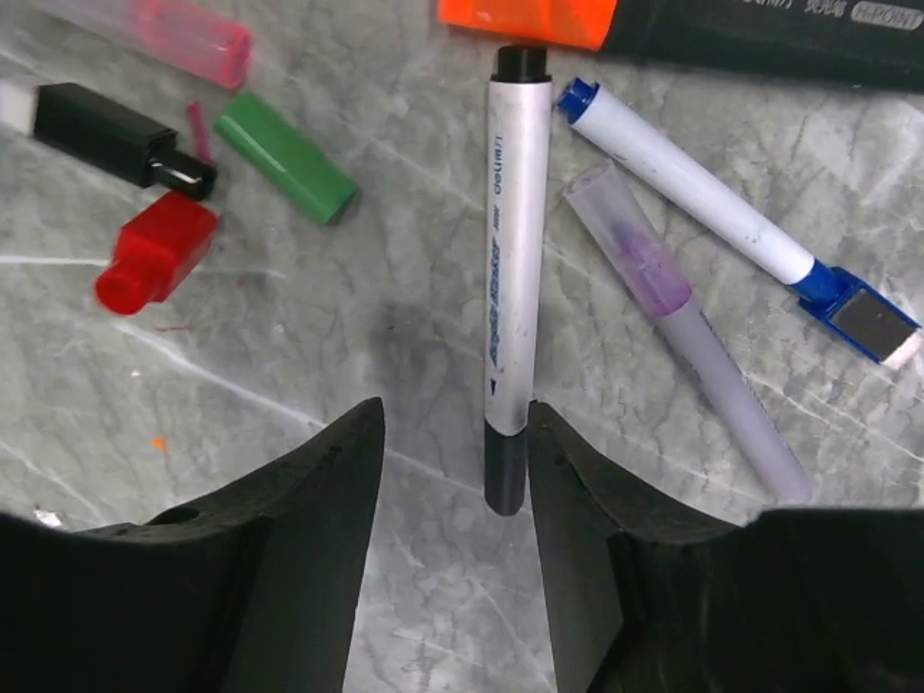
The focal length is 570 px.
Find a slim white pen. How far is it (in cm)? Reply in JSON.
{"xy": [521, 85], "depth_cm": 11.2}
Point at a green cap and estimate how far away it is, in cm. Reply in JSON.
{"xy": [286, 158], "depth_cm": 12.1}
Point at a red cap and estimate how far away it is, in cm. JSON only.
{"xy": [165, 241], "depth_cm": 11.0}
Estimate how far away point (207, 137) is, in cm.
12.8
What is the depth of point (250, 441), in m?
0.167
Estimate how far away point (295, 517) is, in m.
0.080
